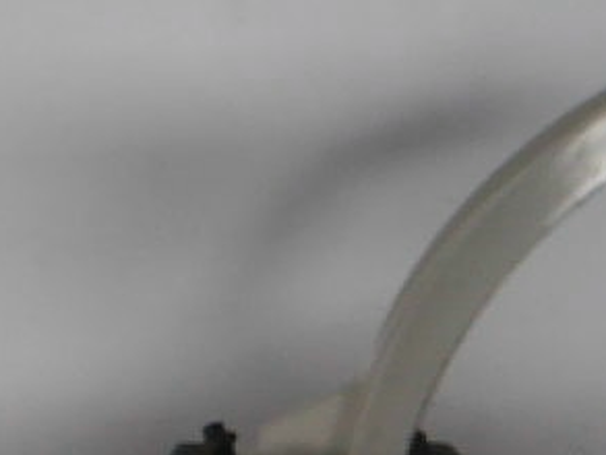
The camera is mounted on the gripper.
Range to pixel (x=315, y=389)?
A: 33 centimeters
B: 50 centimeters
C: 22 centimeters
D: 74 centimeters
C

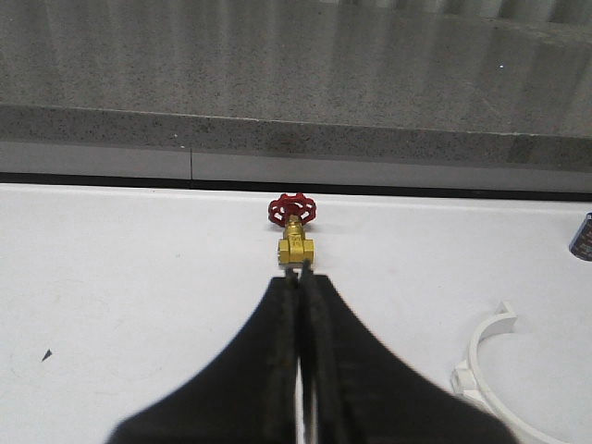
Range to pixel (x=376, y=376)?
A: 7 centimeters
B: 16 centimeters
A

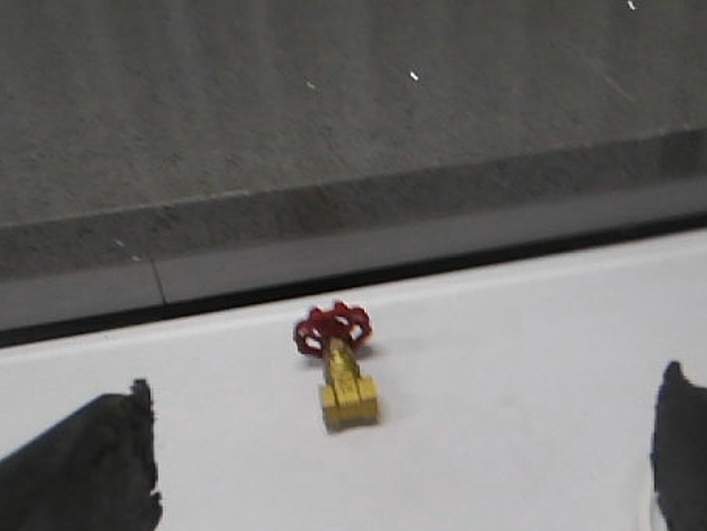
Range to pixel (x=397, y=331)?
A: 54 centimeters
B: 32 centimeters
A

